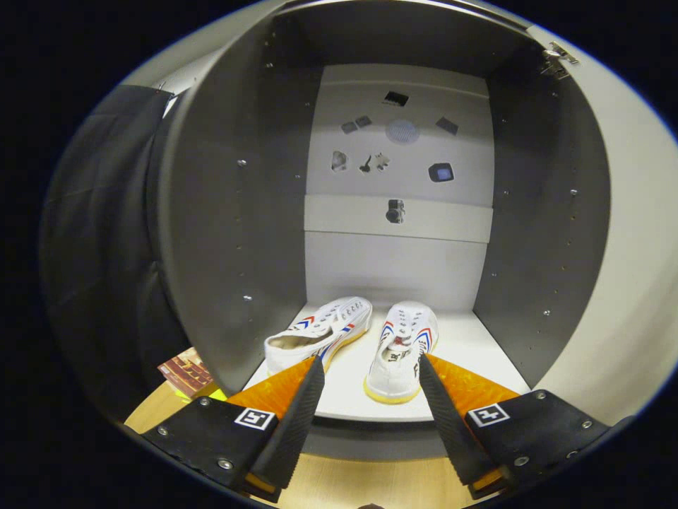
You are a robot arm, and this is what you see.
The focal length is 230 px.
The range from the camera to the shoe cabinet @ column 232, row 212 is 0.202 m.
The camera is separated from the point at column 449, row 427 by 0.062 m.
Seen from the camera, the point at column 195, row 233 lies at a depth of 0.156 m.
The point at column 436, row 369 sits 0.109 m from the camera.
Looking through the camera, the point at column 529, row 255 is about 0.224 m away.
The picture puts the point at column 506, row 125 at a depth of 0.248 m.
Along the camera's viewing axis, the point at column 287, row 251 is 0.341 m out.
